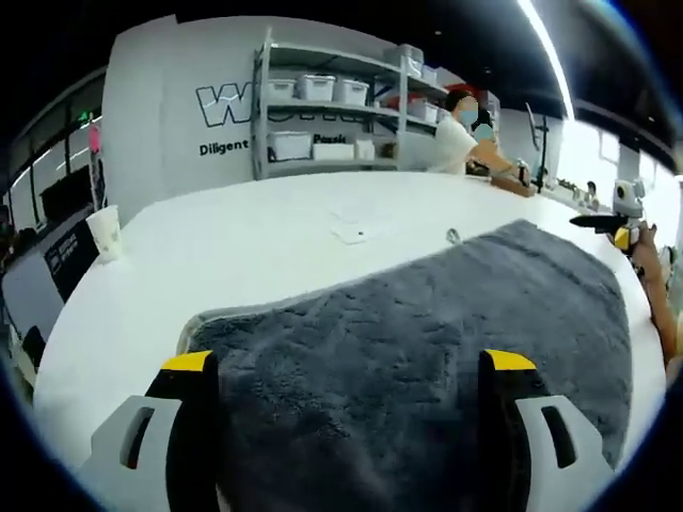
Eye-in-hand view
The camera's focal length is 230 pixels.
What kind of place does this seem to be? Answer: An indoor workshop or office
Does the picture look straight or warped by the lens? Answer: Warped, like a fisheye view with dark corners
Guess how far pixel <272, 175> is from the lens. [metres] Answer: 2.168 m.
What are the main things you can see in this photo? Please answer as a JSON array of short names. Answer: ["grey fluffy cloth", "white table", "paper cup", "metal shelving unit", "storage bins", "wall lettering", "people", "gripper jaws", "ceiling light"]
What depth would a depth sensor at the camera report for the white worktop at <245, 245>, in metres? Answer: 0.286 m.
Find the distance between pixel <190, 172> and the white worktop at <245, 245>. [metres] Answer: 2.229 m.
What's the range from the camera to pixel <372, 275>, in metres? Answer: 0.227 m.
